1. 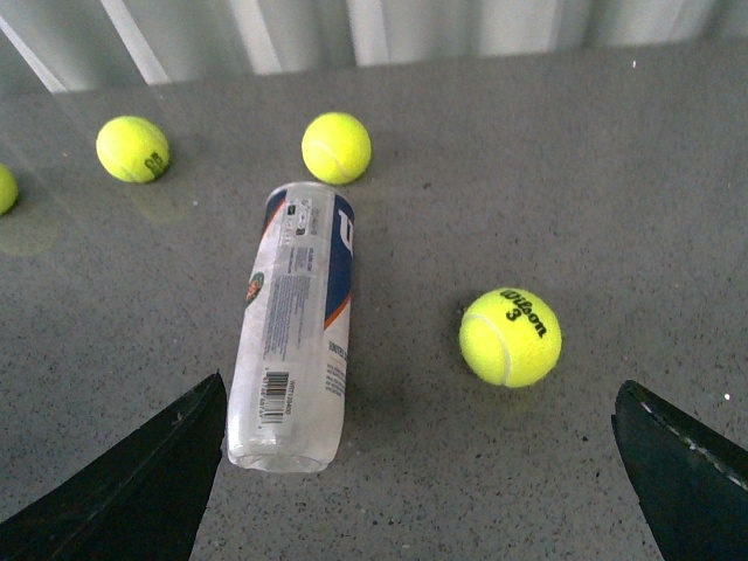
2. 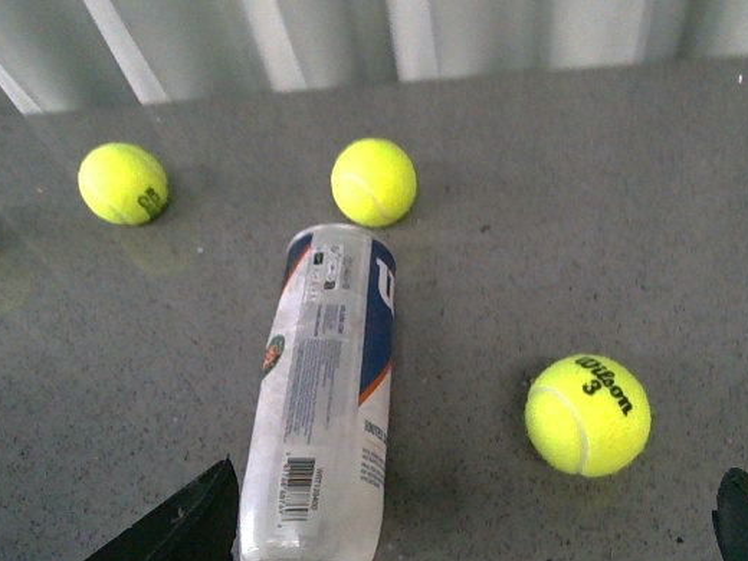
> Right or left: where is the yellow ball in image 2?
right
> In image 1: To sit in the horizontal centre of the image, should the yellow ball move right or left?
left
